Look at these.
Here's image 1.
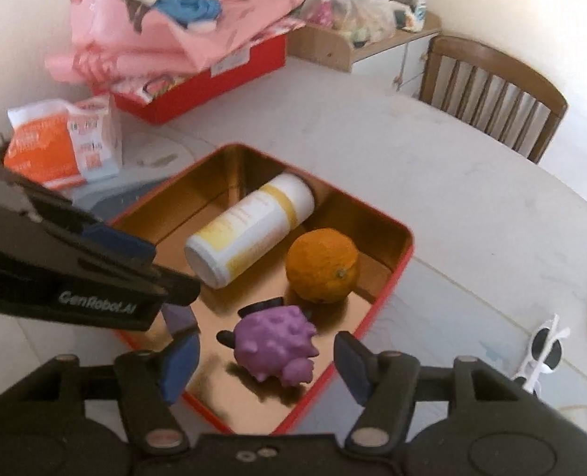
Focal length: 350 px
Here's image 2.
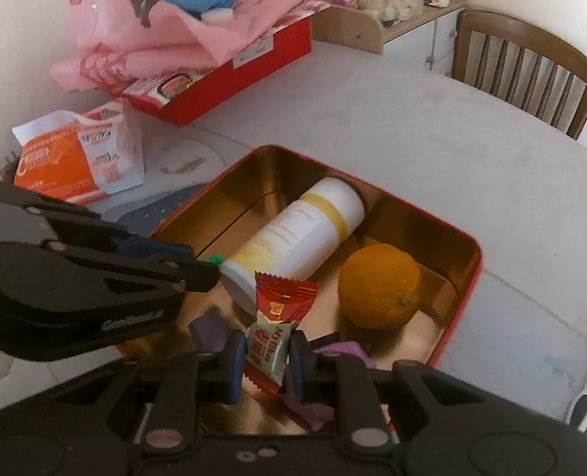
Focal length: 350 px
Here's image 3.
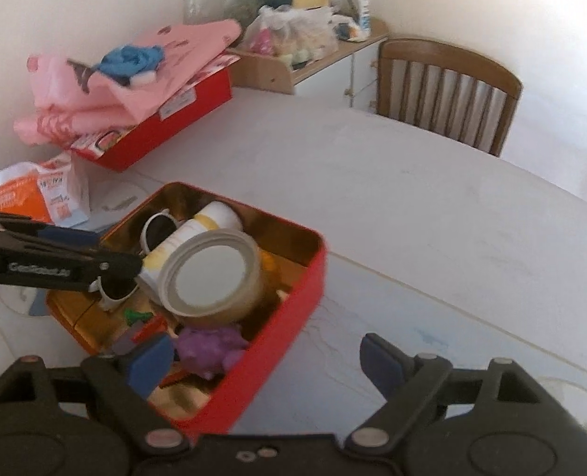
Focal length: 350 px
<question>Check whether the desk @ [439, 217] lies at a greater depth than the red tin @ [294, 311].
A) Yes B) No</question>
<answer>A</answer>
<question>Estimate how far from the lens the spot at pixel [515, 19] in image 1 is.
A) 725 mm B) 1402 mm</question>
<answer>A</answer>
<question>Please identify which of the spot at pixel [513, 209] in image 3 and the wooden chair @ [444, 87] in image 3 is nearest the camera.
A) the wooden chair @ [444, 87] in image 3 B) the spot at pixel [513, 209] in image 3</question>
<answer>B</answer>
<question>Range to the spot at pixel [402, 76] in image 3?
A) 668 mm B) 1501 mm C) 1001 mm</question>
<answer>C</answer>
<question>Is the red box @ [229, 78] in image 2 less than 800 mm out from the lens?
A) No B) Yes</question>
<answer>B</answer>
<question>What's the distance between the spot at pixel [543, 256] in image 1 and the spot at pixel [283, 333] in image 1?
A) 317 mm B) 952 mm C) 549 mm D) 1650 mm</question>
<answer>A</answer>
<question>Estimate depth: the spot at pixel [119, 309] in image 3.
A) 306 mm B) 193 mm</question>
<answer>A</answer>
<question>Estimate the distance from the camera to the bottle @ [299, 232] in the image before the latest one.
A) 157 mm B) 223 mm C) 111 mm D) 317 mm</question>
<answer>B</answer>
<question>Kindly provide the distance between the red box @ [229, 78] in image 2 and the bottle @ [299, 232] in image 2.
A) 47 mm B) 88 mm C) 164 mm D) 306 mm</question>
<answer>D</answer>
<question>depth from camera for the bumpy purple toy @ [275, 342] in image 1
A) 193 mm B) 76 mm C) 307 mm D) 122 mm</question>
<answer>A</answer>
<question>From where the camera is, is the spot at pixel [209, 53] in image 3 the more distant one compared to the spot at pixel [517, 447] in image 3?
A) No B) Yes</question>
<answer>B</answer>
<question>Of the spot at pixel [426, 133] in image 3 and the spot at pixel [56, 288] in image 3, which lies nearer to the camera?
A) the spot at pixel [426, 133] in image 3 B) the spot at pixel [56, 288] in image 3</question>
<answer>B</answer>
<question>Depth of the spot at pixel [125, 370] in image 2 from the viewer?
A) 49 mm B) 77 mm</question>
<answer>B</answer>
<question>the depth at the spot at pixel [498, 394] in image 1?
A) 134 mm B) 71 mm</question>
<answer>B</answer>
